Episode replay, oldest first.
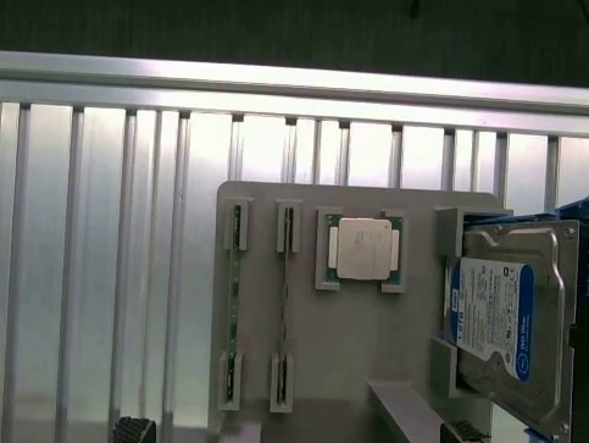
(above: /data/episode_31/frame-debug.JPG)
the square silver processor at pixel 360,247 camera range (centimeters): 34
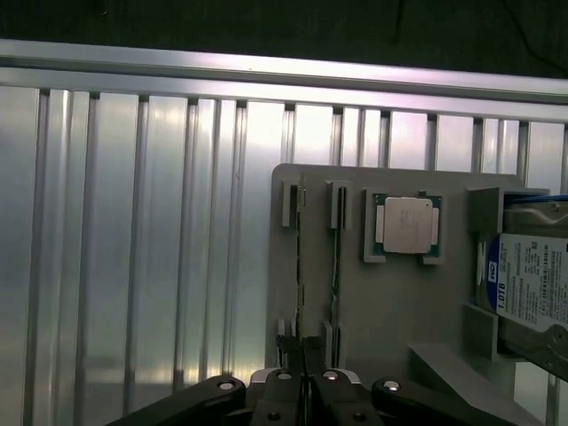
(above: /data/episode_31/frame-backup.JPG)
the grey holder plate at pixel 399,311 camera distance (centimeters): 28
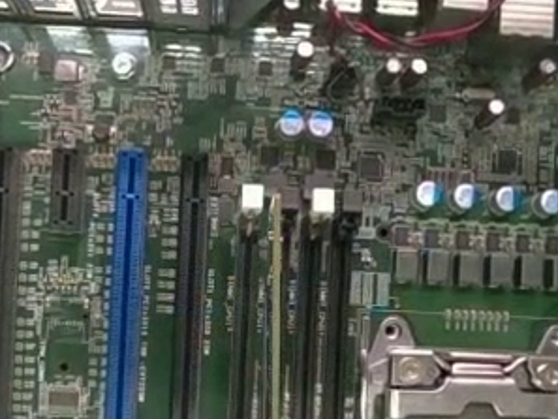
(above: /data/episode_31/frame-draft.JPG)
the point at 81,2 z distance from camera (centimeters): 23
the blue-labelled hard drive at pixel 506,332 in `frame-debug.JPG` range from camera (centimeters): 26
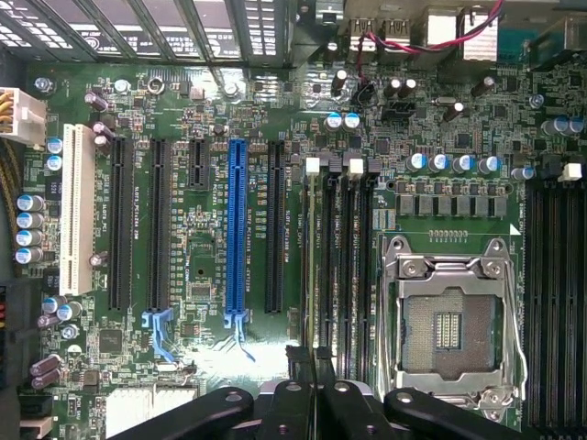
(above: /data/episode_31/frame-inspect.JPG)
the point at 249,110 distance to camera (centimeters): 20
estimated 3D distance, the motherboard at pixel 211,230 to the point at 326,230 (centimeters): 6
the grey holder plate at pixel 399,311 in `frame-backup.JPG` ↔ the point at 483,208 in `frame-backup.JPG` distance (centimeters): 10
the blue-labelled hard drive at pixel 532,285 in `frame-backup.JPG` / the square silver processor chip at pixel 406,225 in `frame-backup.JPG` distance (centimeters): 9
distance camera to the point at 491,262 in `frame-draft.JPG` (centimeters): 25
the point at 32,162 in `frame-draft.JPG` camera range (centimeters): 24
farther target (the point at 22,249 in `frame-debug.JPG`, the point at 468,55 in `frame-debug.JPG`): point at 468,55 in `frame-debug.JPG`
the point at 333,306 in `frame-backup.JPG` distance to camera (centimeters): 28
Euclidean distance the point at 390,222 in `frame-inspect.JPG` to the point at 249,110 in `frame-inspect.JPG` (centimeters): 10
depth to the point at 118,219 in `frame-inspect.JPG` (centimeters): 19
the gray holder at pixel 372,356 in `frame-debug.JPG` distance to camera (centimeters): 35
